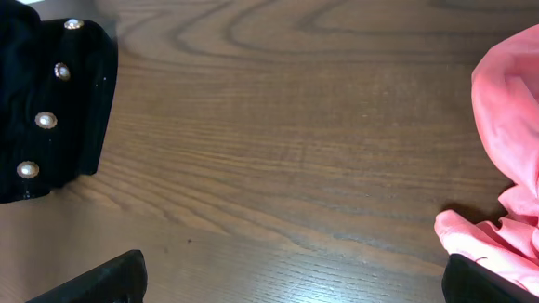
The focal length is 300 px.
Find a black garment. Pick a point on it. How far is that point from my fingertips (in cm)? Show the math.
Where the fingertips would meet: at (293, 276), depth ≈ 9.5 cm
Black garment: at (40, 45), depth ≈ 41.2 cm
Forward = object depth − fingertip depth = 41.2 − 9.5 = 31.7 cm
Right of the fingertips ≈ -35.1 cm
Down from the fingertips ≈ -20.2 cm
Straight-line distance = √(forward² + right² + down²) = √(31.7² + (-35.1)² + (-20.2)²) = 51.4 cm
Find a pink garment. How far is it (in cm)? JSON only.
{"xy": [537, 251], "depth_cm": 21.1}
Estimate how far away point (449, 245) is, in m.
0.23
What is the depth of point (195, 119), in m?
0.38
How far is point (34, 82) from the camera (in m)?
0.40
